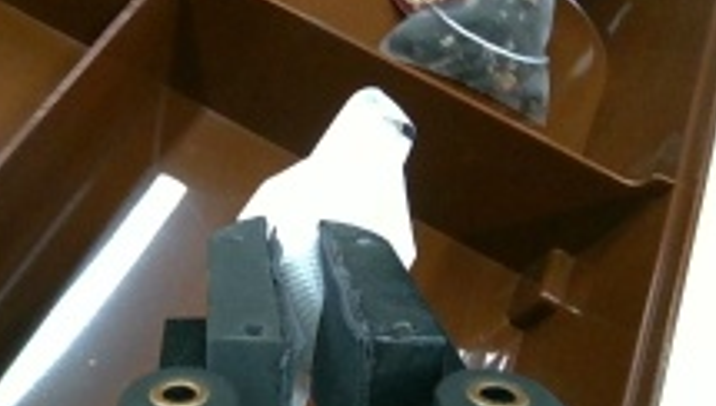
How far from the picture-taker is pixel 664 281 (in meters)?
0.15

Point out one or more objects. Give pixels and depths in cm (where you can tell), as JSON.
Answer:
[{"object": "pyramid tea bag", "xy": [497, 1], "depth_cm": 23.0}, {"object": "brown four-part tray", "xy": [191, 14], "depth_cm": 18.4}, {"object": "white tea bag", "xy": [354, 178]}]

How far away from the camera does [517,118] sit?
9.57 inches

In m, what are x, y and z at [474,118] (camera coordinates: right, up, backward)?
(0.026, 0.020, -0.177)

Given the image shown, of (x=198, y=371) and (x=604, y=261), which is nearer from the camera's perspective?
(x=198, y=371)

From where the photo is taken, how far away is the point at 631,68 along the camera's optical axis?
0.24 m

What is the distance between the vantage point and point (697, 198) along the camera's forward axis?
165mm

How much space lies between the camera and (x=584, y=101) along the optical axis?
0.25m

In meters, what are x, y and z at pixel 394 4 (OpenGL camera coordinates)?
(0.011, 0.067, -0.253)

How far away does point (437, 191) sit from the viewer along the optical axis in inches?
7.90

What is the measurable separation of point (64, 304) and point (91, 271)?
1.1 cm

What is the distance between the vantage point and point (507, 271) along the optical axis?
21.2 centimetres

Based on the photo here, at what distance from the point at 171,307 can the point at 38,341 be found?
0.03m

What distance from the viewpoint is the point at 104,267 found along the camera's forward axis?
176 millimetres

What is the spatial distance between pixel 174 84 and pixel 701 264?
0.17 meters

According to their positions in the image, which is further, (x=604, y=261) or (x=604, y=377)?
(x=604, y=261)

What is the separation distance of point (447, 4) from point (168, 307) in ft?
0.42

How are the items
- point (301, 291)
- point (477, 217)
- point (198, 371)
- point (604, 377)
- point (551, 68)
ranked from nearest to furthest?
1. point (198, 371)
2. point (301, 291)
3. point (604, 377)
4. point (477, 217)
5. point (551, 68)
